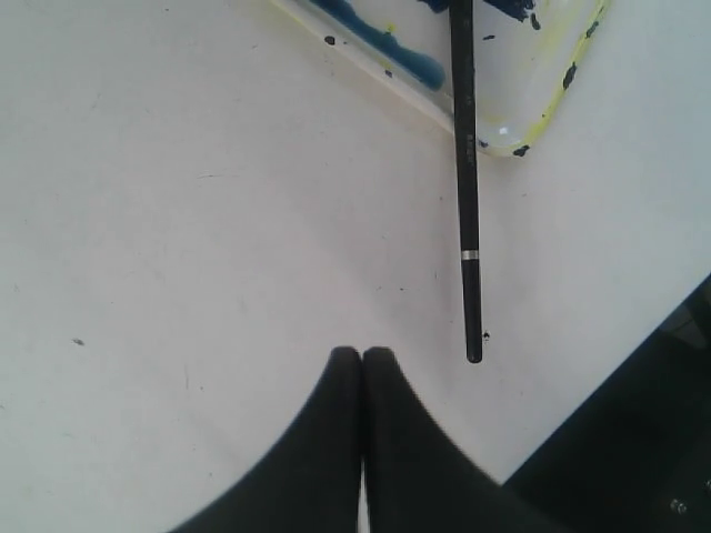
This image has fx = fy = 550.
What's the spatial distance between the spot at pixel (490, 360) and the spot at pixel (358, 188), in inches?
4.9 inches.

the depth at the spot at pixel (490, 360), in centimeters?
31.2 centimeters.

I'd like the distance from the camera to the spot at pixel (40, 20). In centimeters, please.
24.5 centimeters.

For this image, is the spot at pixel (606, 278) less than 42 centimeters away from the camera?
Yes.

